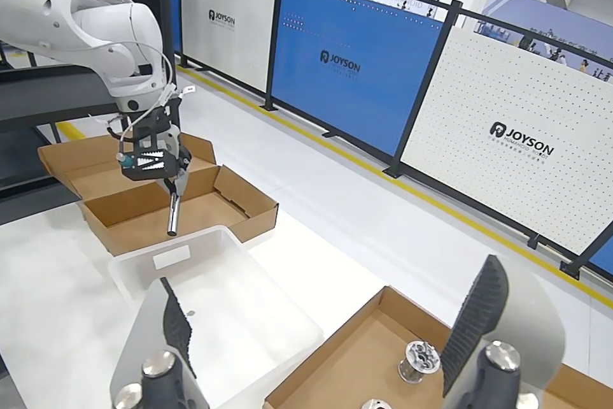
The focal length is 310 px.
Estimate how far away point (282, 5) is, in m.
2.25
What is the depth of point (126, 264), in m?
0.50
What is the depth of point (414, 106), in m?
1.98
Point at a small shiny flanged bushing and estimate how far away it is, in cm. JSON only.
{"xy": [421, 359], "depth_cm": 49.5}
